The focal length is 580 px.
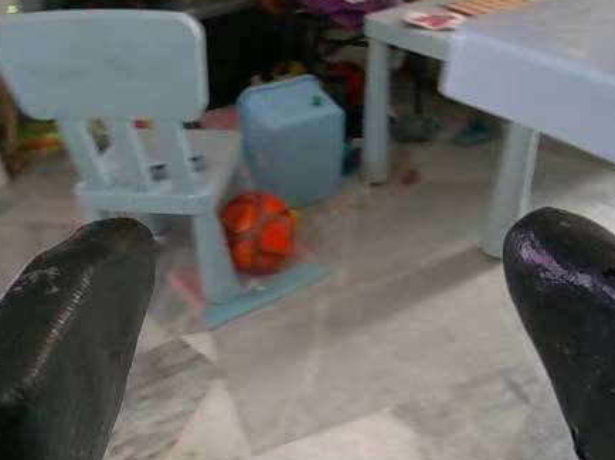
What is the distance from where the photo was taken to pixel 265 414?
1.00 metres

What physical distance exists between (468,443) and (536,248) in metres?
0.95

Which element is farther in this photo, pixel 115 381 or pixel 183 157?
pixel 183 157

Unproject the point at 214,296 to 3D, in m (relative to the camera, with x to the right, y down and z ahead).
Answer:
(-0.195, 0.140, 1.206)

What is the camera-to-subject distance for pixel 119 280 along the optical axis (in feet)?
0.27

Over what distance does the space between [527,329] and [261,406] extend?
3.193 ft

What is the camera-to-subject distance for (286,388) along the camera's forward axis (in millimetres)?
1045

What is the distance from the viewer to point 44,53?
2.933 ft

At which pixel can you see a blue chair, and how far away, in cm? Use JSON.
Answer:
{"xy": [135, 106], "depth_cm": 94.1}

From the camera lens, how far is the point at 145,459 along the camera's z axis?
946 millimetres

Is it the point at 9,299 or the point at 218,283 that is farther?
the point at 218,283

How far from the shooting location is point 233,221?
120.5 cm

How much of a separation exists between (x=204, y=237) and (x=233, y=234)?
0.09 meters

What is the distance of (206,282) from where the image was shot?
119.4 centimetres

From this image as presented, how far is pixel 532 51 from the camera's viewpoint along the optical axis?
319mm

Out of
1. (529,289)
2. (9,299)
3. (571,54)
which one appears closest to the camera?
(9,299)

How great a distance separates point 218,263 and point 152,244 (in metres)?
1.08

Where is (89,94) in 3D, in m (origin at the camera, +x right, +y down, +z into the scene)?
(-0.359, -0.224, 0.935)
